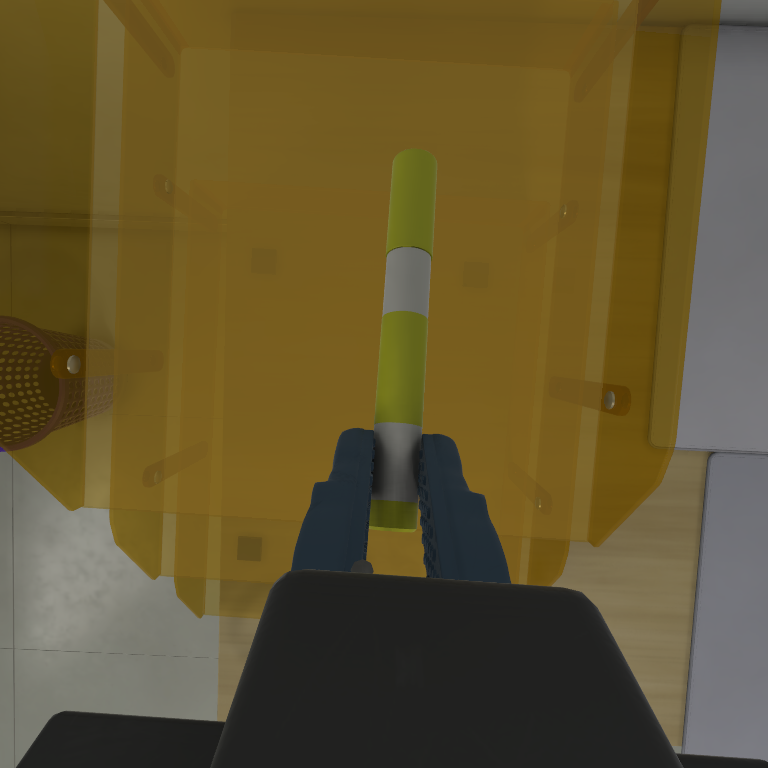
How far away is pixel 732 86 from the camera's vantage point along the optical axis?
410 mm

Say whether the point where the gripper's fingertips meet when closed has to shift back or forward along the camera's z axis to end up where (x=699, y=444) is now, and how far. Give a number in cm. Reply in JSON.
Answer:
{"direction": "forward", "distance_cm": 26.2}

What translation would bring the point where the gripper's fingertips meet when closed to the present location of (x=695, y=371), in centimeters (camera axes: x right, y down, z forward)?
(26.1, -3.4, 25.8)

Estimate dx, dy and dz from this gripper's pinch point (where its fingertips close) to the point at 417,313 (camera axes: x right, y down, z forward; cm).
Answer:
(0.7, -4.7, 0.1)

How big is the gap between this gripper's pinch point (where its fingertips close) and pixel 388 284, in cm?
5.9

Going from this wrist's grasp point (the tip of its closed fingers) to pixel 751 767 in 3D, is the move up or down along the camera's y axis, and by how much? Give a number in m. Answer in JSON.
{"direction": "down", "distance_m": 0.019}

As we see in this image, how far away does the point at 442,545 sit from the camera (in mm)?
107

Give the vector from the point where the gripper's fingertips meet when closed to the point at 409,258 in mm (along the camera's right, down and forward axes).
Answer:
(5, -67, 5)

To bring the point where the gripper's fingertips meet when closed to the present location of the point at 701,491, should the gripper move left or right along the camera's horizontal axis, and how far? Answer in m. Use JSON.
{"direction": "right", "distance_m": 0.272}

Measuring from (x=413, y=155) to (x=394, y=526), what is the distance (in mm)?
130

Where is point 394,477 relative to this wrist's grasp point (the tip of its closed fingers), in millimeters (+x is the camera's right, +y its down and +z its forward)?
(-1, 5, -13)

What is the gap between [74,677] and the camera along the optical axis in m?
1.249

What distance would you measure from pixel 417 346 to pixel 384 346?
0.011 m

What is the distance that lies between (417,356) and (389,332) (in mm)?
13

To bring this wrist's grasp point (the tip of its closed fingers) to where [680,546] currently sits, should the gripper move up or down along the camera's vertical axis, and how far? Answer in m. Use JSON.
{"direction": "down", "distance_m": 0.119}

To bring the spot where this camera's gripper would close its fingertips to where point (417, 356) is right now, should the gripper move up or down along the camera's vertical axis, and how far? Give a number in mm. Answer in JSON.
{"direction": "up", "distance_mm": 33}

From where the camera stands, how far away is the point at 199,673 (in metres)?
1.244

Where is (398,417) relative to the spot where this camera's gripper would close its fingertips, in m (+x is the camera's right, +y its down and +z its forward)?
(0.001, -0.013, -0.008)

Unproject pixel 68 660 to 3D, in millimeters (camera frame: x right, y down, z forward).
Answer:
(-788, 691, 1247)

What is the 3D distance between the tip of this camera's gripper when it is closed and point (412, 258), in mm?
67
